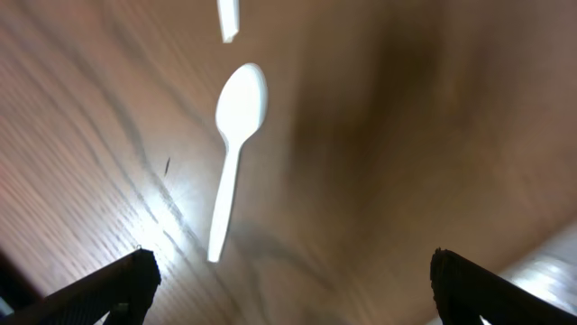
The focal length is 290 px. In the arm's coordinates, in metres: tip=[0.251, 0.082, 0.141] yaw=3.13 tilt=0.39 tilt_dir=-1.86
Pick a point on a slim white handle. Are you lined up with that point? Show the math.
Slim white handle: at (225, 195)
Spot straight below the gripper: (267, 187)
Gap right in the image: about -0.035 m
Gap up in the image: about -0.007 m
Image right, in the arm's axes = (cos(yaw), sin(yaw)) = (cos(3.13), sin(3.13)) = (-1.000, 0.012)
Image up, in the arm's axes = (-sin(yaw), cos(yaw)) = (-0.012, -1.000)
Move = gap right * image right + gap up * image up = -0.035 * (-1.000, 0.012) + (-0.007) * (-0.012, -1.000) = (0.035, 0.007) m
New position = tip + move = (0.251, 0.082) + (0.035, 0.007) = (0.286, 0.089) m
Distance to move = sqrt(0.035^2 + 0.007^2) = 0.036 m
Lined up (within 0.02 m)? 0.036 >= 0.02, so no
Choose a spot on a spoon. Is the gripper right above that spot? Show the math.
Spoon: at (241, 105)
Spot straight below the gripper: (267, 187)
Gap right in the image: about -0.023 m
Gap up in the image: about 0.069 m
Image right, in the arm's axes = (cos(yaw), sin(yaw)) = (cos(3.13), sin(3.13)) = (-1.000, 0.012)
Image up, in the arm's axes = (-sin(yaw), cos(yaw)) = (-0.012, -1.000)
Move = gap right * image right + gap up * image up = -0.023 * (-1.000, 0.012) + 0.069 * (-0.012, -1.000) = (0.022, -0.069) m
New position = tip + move = (0.251, 0.082) + (0.022, -0.069) = (0.273, 0.013) m
Distance to move = sqrt(0.022^2 + (-0.069)^2) = 0.072 m
Lined up (within 0.02 m)? 0.072 >= 0.02, so no
